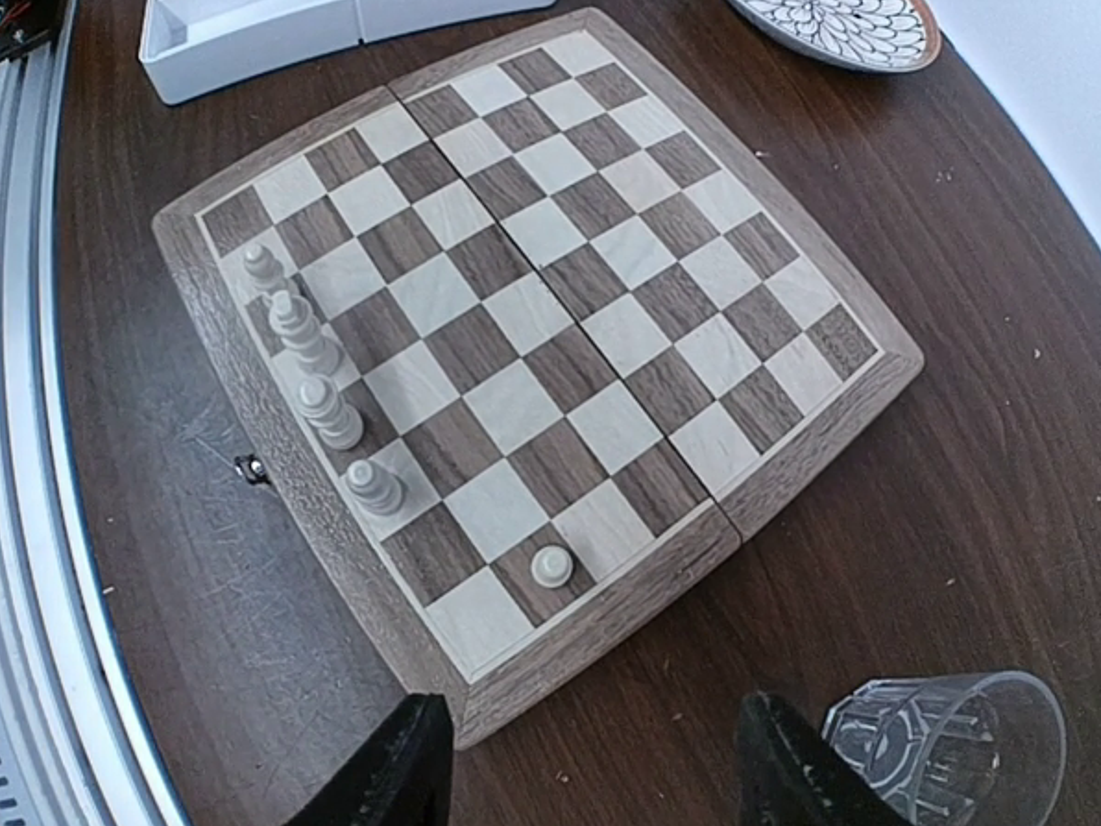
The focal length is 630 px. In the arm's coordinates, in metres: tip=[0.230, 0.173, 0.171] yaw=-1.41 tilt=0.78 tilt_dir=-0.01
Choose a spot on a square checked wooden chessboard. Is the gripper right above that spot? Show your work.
Square checked wooden chessboard: pixel (608, 342)
Going straight down, the gripper lands at: (535, 667)
Error right in the picture ≈ 0.030 m
Error up in the picture ≈ 0.132 m
Picture right, in the arm's axes = (cos(yaw), sin(yaw)) = (cos(-1.41), sin(-1.41)) = (0.160, -0.987)
Picture up, in the arm's axes = (-sin(yaw), cos(yaw)) = (0.987, 0.160)
Move = error right × picture right + error up × picture up = 0.030 × (0.160, -0.987) + 0.132 × (0.987, 0.160) = (0.135, -0.008) m
Goal = tip + move = (0.230, 0.173) + (0.135, -0.008) = (0.365, 0.165) m
Length of the move = √(0.135² + (-0.008)²) = 0.135 m
Lined up (within 0.02 m)? 0.135 ≥ 0.02, so no
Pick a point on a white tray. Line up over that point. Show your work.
White tray: pixel (289, 10)
Going straight down, the gripper lands at: (535, 667)
Error right in the picture ≈ -0.152 m
Error up in the picture ≈ 0.331 m
Picture right, in the arm's axes = (cos(yaw), sin(yaw)) = (cos(-1.41), sin(-1.41)) = (0.160, -0.987)
Picture up, in the arm's axes = (-sin(yaw), cos(yaw)) = (0.987, 0.160)
Move = error right × picture right + error up × picture up = -0.152 × (0.160, -0.987) + 0.331 × (0.987, 0.160) = (0.302, 0.203) m
Goal = tip + move = (0.230, 0.173) + (0.302, 0.203) = (0.532, 0.376) m
Length of the move = √(0.302² + 0.203²) = 0.364 m
Lined up to begin with (within 0.02 m)? 0.364 ≥ 0.02, so no
